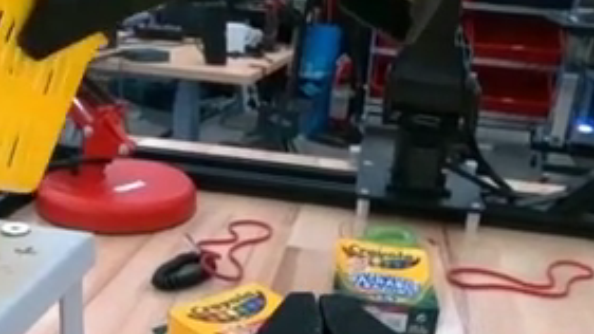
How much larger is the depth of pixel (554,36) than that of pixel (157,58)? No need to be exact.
1.64 meters
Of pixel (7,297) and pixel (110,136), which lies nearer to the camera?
pixel (7,297)
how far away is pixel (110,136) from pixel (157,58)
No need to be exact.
1.46 meters
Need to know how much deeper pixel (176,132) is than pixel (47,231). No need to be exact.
2.16 meters
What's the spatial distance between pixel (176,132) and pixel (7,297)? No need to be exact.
2.24 meters
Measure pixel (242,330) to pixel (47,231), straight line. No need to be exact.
0.19 meters
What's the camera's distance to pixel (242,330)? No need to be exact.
0.39 meters
